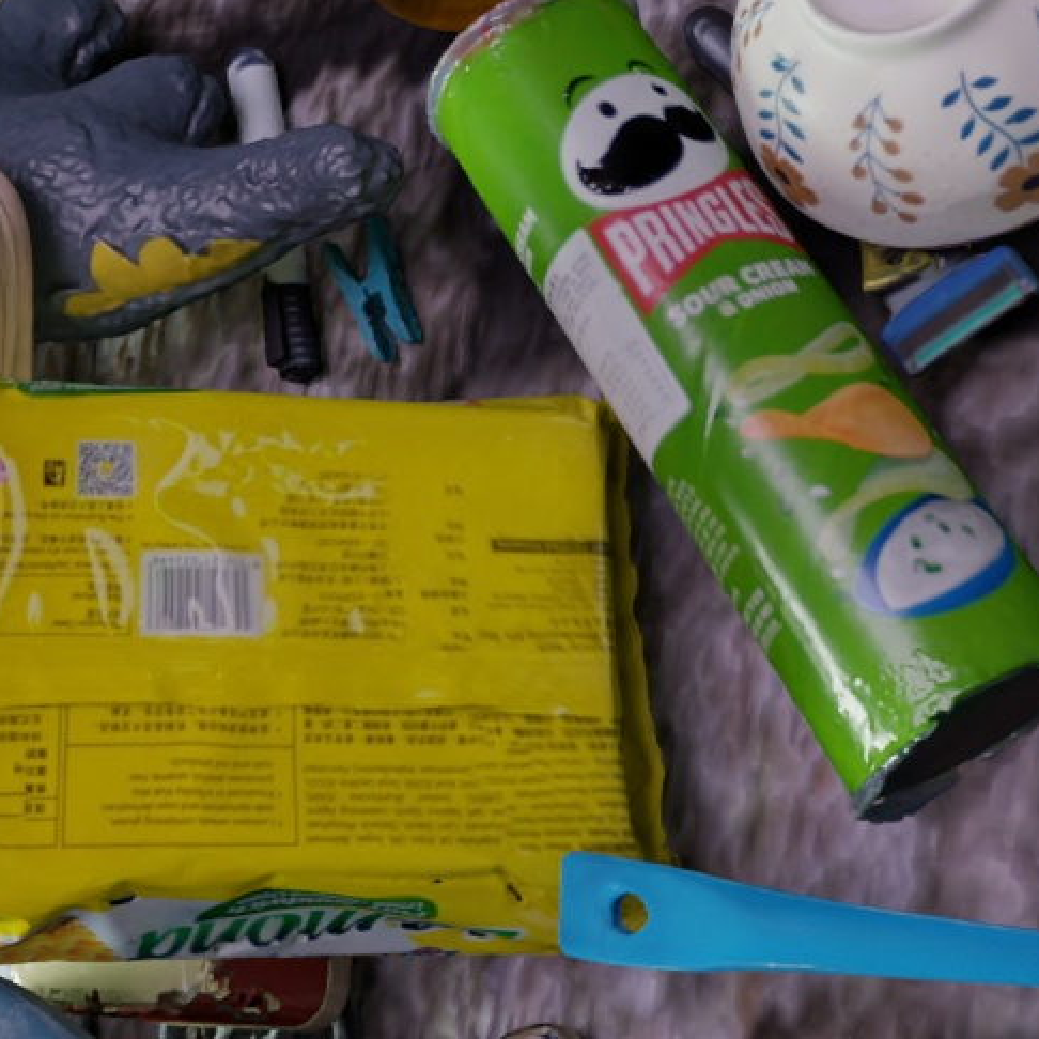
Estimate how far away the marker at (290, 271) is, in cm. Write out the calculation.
Edges: (250, 48), (299, 384)
Actual size across the line of sight ≈ 11.9 cm
Size in pixels = √((299 - 250)² + (384 - 48)²) = 340 px
Focal length ≈ 1960 px
Distance from the camera = focal length × actual size / size in pixels = 1960 × 11.9 / 340 = 68.6 cm
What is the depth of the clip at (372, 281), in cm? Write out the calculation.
Edges: (332, 236), (397, 362)
Actual size across the line of sight ≈ 4.8 cm
Size in pixels = √((397 - 332)² + (362 - 236)²) = 142 px
Distance from the camera = focal length × actual size / size in pixels = 1960 × 4.8 / 142 = 66.3 cm
